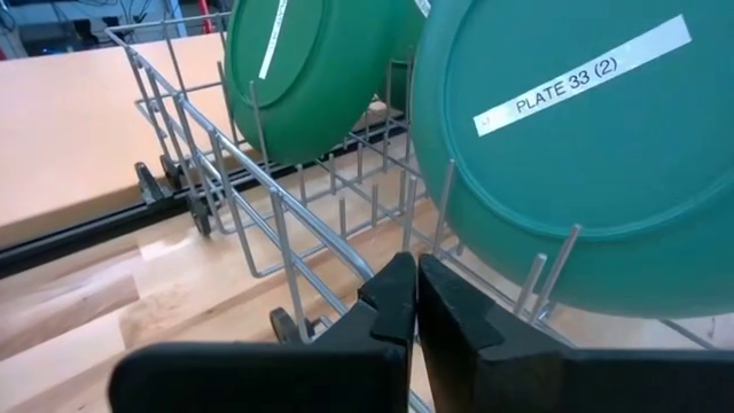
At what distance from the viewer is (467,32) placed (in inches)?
8.06

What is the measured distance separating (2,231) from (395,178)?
40.3 cm

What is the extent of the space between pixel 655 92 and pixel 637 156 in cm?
2.7

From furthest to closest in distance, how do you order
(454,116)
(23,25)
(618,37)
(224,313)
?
(23,25)
(224,313)
(454,116)
(618,37)

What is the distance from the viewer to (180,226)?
367mm

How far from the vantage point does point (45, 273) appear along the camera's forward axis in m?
0.32

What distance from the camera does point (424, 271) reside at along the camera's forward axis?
9.1 cm

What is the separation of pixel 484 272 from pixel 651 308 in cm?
14.8

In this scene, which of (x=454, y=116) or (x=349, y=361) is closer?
(x=349, y=361)

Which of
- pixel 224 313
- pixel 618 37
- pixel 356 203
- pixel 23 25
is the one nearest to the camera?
pixel 618 37

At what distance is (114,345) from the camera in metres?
0.27

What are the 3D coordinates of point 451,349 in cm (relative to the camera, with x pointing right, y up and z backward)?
(1.5, -2.5, -6.7)

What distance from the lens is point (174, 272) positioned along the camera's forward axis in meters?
0.32

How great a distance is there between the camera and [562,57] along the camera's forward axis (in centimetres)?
17.5

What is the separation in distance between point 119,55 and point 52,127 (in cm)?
37.2

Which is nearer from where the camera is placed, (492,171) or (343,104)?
(492,171)

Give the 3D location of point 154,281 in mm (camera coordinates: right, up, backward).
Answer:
(-184, -61, -314)

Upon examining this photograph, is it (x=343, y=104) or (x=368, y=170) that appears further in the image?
(x=368, y=170)

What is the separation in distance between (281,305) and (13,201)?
347mm

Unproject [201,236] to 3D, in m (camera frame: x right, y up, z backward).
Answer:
(-0.162, -0.026, -0.354)

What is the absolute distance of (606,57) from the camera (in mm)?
164

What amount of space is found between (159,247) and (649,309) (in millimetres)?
371

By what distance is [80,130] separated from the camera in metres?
0.53
